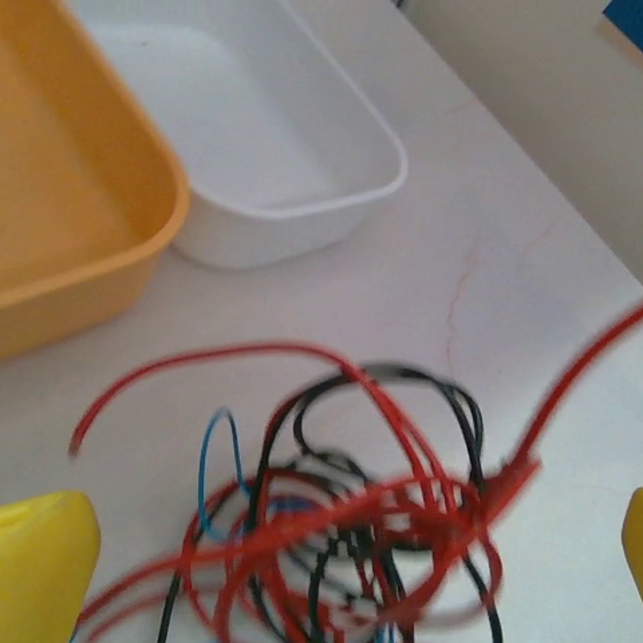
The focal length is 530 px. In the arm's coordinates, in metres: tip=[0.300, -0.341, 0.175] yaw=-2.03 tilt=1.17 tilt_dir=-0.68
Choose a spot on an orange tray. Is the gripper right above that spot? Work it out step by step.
Orange tray: at (56, 193)
Where the gripper would land: (180, 633)
Offset right in the picture ~ -0.106 m
Offset up in the picture ~ 0.196 m
Picture right, in the arm's axes = (cos(yaw), sin(yaw)) = (cos(-2.03), sin(-2.03)) = (-0.443, -0.896)
Picture up, in the arm's axes = (-sin(yaw), cos(yaw)) = (0.896, -0.443)
Move = offset right * picture right + offset up * picture up = -0.106 * (-0.443, -0.896) + 0.196 * (0.896, -0.443) = (0.223, 0.008) m
Target = tip + move = (0.300, -0.341) + (0.223, 0.008) = (0.523, -0.333) m
Distance to move = sqrt(0.223**2 + 0.008**2) = 0.223 m
Lined up (within 0.02 m)? 0.223 >= 0.02, so no
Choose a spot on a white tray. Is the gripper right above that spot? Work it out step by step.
White tray: at (286, 148)
Where the gripper would land: (180, 633)
Offset right in the picture ~ 0.014 m
Offset up in the picture ~ 0.309 m
Picture right, in the arm's axes = (cos(yaw), sin(yaw)) = (cos(-2.03), sin(-2.03)) = (-0.443, -0.896)
Picture up, in the arm's axes = (-sin(yaw), cos(yaw)) = (0.896, -0.443)
Move = offset right * picture right + offset up * picture up = 0.014 * (-0.443, -0.896) + 0.309 * (0.896, -0.443) = (0.271, -0.149) m
Target = tip + move = (0.300, -0.341) + (0.271, -0.149) = (0.571, -0.490) m
Distance to move = sqrt(0.271**2 + (-0.149)**2) = 0.309 m
Lined up (within 0.02 m)? 0.309 >= 0.02, so no
